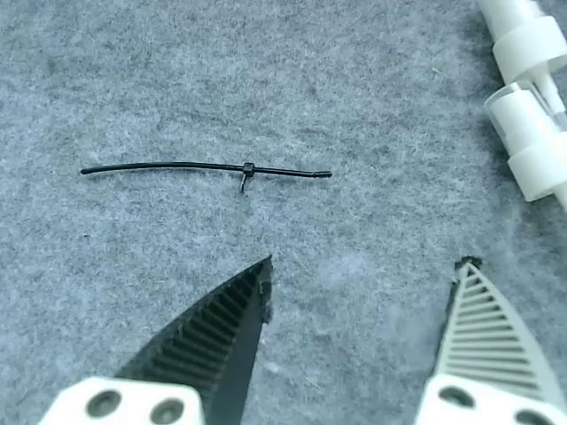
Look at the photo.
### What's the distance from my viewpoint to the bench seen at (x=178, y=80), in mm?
183 millimeters

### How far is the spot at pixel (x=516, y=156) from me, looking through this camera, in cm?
14.3 centimeters

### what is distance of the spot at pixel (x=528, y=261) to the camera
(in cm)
14.7 centimeters

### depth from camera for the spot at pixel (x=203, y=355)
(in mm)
92 millimeters

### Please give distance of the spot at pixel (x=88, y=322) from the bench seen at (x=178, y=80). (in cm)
11.2 centimeters

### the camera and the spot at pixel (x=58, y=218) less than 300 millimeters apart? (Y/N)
Y

